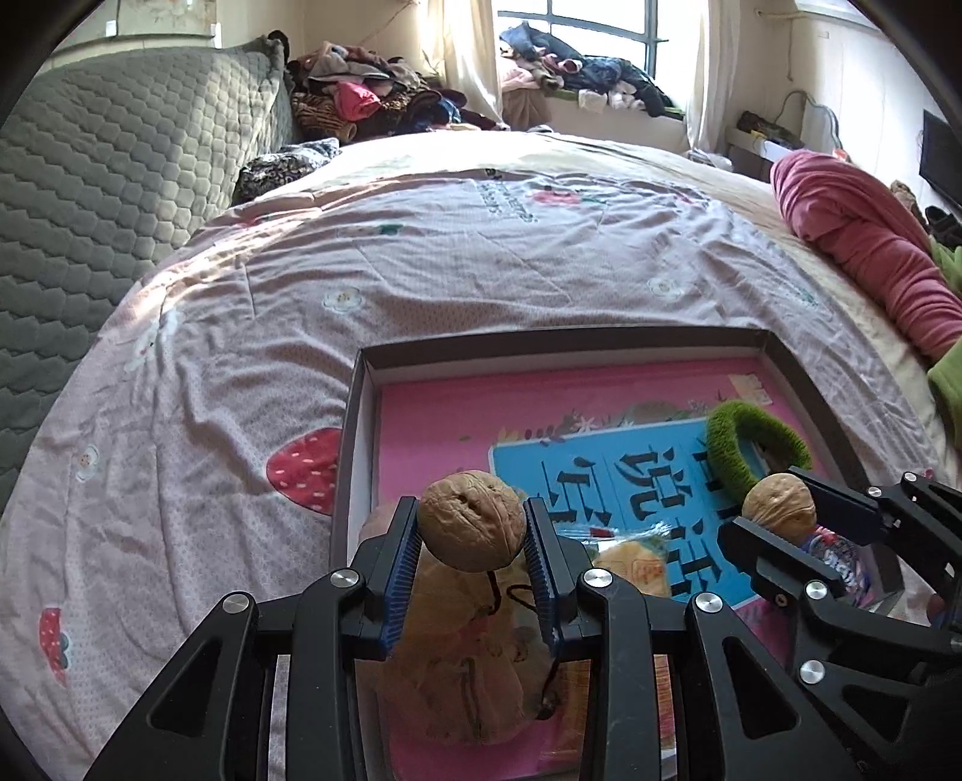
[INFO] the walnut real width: 0.03 m
